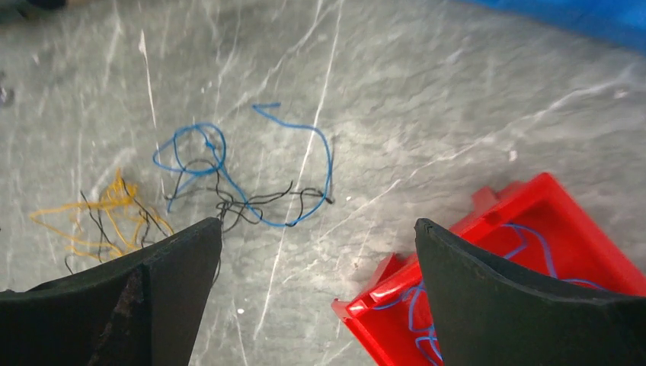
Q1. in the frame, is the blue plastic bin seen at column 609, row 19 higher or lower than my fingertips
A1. The blue plastic bin seen at column 609, row 19 is higher in the frame.

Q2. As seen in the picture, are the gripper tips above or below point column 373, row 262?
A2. In the picture, the gripper tips are above point column 373, row 262.

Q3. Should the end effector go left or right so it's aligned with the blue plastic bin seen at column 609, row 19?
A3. The answer is right.

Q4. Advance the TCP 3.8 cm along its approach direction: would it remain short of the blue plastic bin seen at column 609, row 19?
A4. yes

